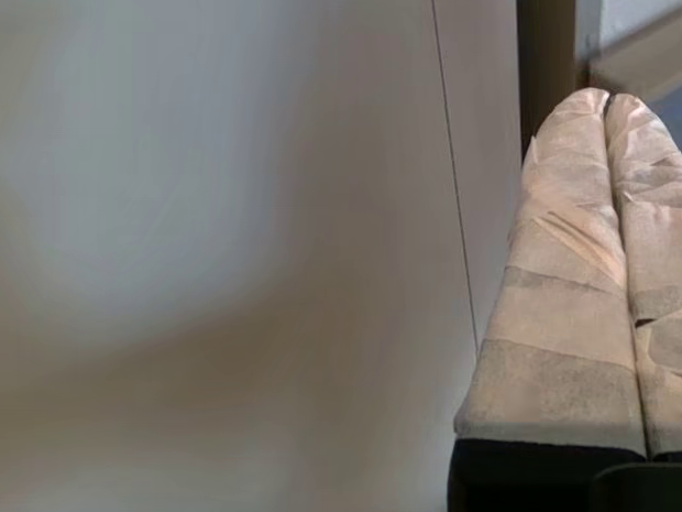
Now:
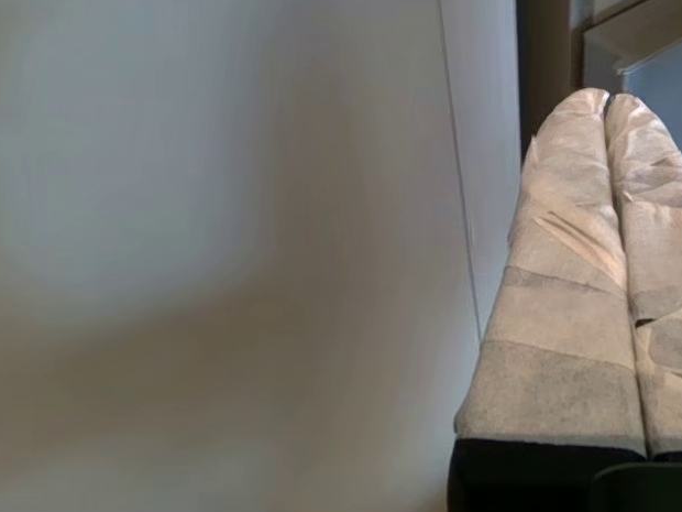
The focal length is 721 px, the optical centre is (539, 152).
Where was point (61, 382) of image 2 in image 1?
[33, 445]
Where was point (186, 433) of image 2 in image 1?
[170, 486]
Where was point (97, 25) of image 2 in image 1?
[66, 76]
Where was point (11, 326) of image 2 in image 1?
out of view
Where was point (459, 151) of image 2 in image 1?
[458, 187]
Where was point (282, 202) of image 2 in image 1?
[270, 248]
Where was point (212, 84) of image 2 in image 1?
[194, 132]
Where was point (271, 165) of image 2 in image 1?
[258, 212]
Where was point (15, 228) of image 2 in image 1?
out of view
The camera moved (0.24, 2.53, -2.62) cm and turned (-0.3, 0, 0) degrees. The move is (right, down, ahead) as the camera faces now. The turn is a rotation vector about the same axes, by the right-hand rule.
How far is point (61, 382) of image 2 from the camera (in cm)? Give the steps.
Match in image 1: (33, 445)
Lens distortion: small
With the camera's turn undone = (33, 445) rotated by (0.3, 0, 0) degrees = (34, 441)
Disparity in y = 441 - 382 = 59 px
Pixels from centre = 441 - 152 = 289 px
Depth = (focal length × move down - pixels from centre × move ahead) / disparity = (721 × 2.53 - 289 × (-2.62)) / 59 = (1824.13 - (-757.18)) / 59 = 2581.31 / 59 = 43.8 cm
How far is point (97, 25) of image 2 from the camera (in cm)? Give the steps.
Match in image 1: (66, 76)
Lens distortion: small
With the camera's turn undone = (66, 76) rotated by (0.3, 0, 0) degrees = (66, 72)
Disparity in y = 72 - 25 = 47 px
Pixels from centre = 72 - 152 = -80 px
Depth = (focal length × move down - pixels from centre × move ahead) / disparity = (721 × 2.53 - (-80) × (-2.62)) / 47 = (1824.13 - 209.6) / 47 = 1614.53 / 47 = 34.4 cm
